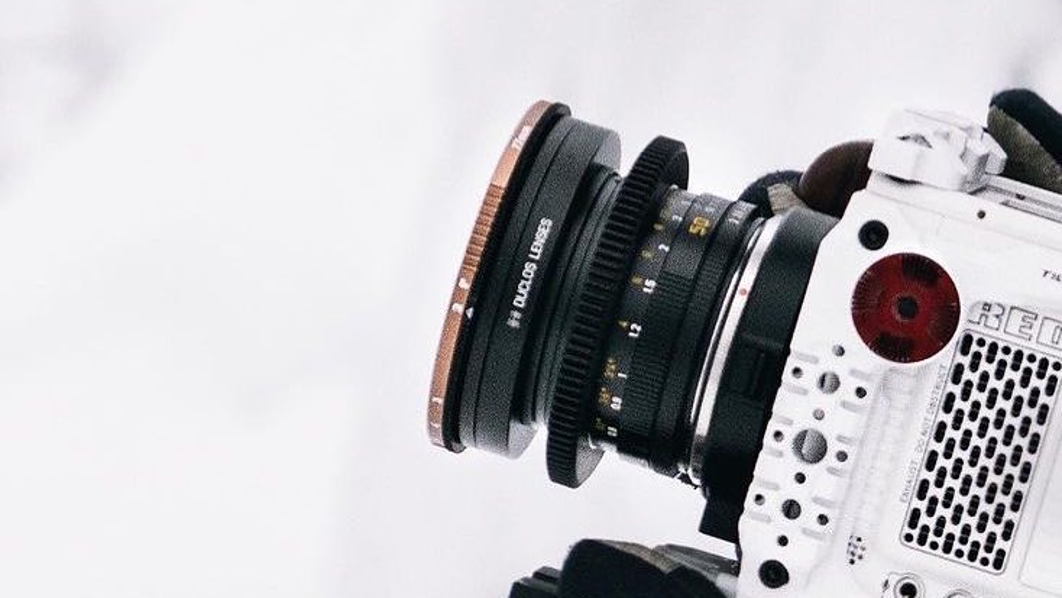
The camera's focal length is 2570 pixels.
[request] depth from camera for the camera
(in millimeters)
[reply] Approximately 581mm.
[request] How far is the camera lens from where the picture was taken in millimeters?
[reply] 617mm or so.
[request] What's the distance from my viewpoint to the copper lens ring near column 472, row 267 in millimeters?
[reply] It's about 623mm away.
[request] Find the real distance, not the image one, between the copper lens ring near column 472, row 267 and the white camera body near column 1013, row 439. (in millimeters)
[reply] About 141mm.
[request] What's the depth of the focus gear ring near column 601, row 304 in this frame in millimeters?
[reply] It's 613mm away.
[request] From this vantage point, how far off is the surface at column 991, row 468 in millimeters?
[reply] That's 581mm.
